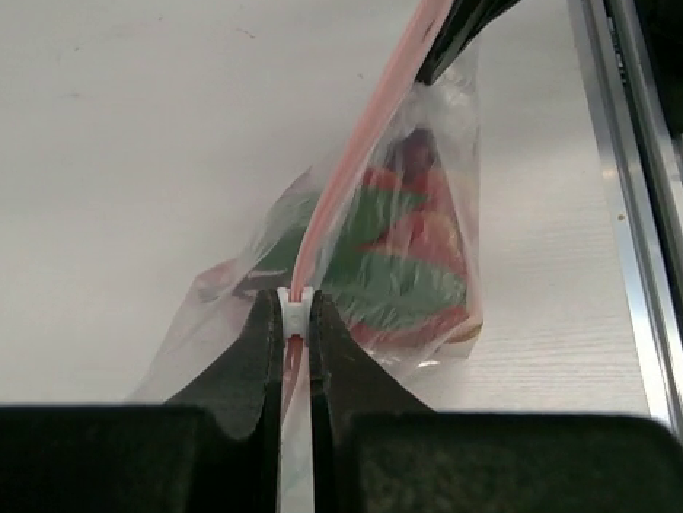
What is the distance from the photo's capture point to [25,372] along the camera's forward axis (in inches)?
18.64

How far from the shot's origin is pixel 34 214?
52.3 centimetres

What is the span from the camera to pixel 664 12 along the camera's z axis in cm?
45.8

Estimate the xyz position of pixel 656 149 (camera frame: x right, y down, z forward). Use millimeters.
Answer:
(247, -85, 455)

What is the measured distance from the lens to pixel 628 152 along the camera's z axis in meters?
0.462

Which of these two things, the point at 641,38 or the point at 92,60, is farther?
the point at 92,60

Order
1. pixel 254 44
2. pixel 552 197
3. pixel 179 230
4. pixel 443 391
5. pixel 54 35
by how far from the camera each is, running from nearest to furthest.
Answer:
pixel 443 391
pixel 552 197
pixel 179 230
pixel 254 44
pixel 54 35

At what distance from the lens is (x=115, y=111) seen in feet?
1.797

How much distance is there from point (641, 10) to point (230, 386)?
0.534m

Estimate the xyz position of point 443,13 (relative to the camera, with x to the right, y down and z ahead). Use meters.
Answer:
(0.028, -0.067, 0.155)

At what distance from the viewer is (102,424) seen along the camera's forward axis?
32 millimetres

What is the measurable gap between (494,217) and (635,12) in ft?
0.747

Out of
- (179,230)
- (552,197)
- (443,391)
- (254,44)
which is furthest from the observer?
(254,44)

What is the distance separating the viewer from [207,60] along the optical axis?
550 mm

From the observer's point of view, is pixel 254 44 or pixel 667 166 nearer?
pixel 667 166

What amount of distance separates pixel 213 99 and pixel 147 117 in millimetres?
68

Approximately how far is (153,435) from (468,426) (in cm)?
1.8

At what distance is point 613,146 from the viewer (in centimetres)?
46.4

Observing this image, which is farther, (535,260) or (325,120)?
(325,120)

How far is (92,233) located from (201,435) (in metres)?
0.523

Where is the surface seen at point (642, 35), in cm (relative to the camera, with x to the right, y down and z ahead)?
(25.4, -18.7, 48.4)

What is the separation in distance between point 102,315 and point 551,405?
1.190 feet

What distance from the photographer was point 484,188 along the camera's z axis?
0.464 meters
